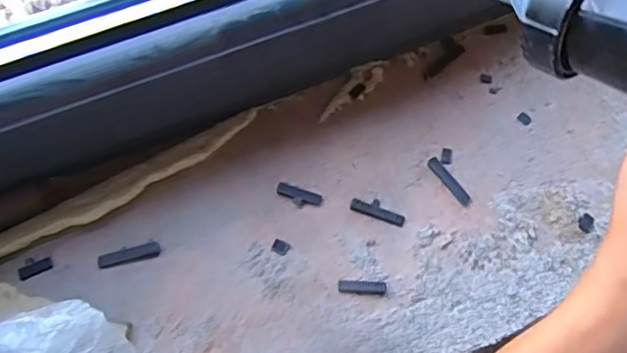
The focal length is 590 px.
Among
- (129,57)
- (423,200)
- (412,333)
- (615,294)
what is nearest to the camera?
(615,294)

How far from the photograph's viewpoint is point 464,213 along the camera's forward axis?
43.8 centimetres

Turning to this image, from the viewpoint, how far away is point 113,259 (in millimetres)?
412

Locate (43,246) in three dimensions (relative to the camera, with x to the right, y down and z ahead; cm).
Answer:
(-18.9, 4.9, 41.5)

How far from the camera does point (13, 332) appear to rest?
326 mm

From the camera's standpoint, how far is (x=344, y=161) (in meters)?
0.451

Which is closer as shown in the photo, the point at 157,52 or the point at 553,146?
the point at 157,52

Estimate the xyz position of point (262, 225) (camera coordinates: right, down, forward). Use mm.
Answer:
(-36, 35, 424)

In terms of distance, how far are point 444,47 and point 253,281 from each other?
24.8 centimetres

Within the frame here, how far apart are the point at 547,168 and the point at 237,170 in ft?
0.775

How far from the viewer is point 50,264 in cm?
41.0

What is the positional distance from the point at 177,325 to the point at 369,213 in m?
0.154

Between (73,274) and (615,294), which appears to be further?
(73,274)

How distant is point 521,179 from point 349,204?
5.30 inches

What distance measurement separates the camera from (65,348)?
1.061 ft

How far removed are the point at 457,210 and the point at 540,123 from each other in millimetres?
104

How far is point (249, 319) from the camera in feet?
1.316

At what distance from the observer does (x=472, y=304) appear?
1.334ft

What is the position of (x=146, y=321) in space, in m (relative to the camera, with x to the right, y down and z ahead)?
(-0.112, 0.097, 0.397)

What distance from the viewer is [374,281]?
16.09 inches

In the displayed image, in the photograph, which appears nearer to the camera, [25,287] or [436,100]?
[25,287]

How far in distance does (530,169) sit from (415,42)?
0.139 metres

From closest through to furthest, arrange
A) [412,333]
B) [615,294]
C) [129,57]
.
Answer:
[615,294] < [129,57] < [412,333]
